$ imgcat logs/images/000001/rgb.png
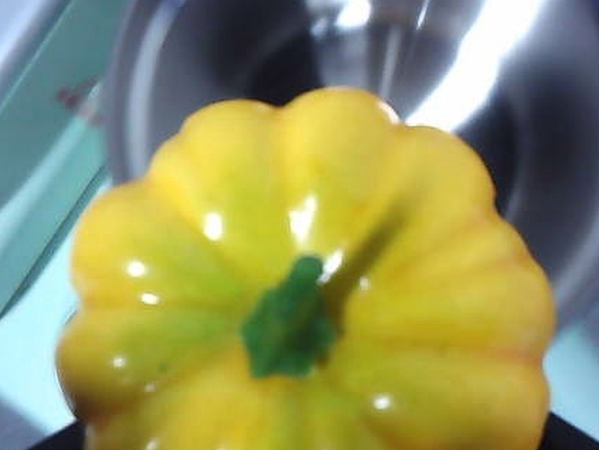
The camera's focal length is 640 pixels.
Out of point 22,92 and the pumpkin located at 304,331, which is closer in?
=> pumpkin located at 304,331
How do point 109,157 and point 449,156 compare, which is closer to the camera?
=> point 449,156
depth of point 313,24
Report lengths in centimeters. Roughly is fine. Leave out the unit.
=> 21
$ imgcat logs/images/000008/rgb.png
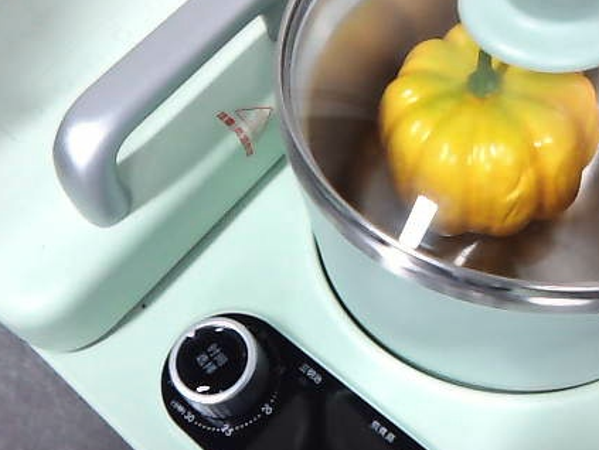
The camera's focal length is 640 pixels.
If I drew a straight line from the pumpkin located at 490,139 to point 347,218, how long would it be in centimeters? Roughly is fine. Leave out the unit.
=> 8
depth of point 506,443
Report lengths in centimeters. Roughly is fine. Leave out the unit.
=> 22
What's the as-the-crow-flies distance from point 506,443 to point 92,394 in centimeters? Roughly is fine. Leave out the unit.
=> 16
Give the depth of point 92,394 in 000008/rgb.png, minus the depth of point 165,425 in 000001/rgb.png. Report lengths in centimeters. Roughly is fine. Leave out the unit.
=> 17
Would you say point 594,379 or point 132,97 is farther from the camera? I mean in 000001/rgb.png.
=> point 594,379
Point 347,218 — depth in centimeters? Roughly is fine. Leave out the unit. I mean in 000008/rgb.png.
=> 17
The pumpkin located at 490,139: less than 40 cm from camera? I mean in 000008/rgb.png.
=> Yes.
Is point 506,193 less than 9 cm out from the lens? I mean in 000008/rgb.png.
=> No.
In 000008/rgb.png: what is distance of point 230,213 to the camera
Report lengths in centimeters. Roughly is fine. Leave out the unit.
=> 28
